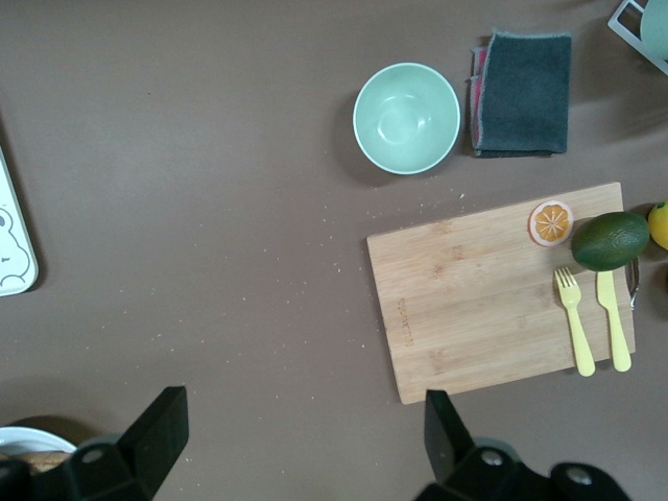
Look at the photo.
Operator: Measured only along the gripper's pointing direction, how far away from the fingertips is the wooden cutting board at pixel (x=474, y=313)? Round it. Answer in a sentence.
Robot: In the gripper's forward direction, the gap from the tips to the wooden cutting board at pixel (x=474, y=313) measures 36cm.
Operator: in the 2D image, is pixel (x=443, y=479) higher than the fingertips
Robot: No.
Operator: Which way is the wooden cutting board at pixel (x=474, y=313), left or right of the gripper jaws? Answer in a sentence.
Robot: In the photo, the wooden cutting board at pixel (x=474, y=313) is found to the right of the gripper.
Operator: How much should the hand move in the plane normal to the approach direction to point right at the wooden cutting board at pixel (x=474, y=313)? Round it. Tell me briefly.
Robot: It's 20cm right and 6cm down.
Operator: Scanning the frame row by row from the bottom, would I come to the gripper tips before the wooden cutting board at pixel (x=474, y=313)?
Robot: Yes.
